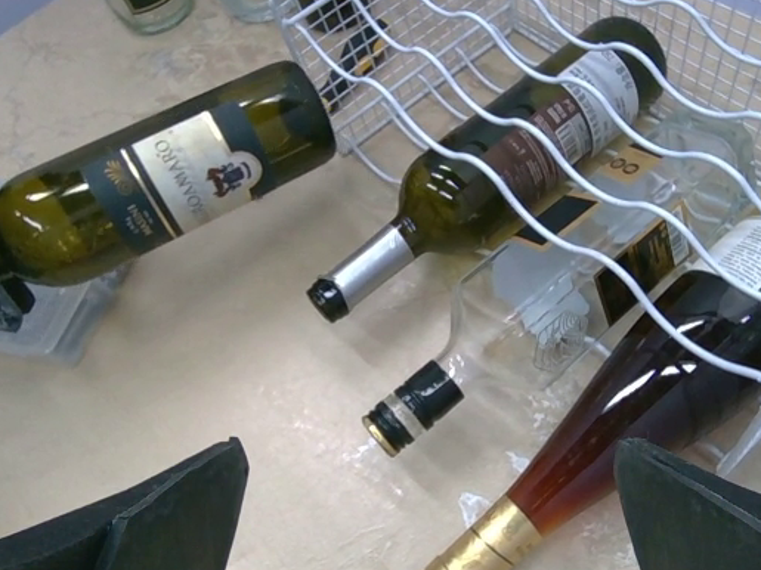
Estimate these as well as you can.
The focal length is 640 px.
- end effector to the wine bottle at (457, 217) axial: 0.250 m
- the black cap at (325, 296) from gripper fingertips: 0.261 m
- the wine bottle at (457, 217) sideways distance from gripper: 0.016 m to the right
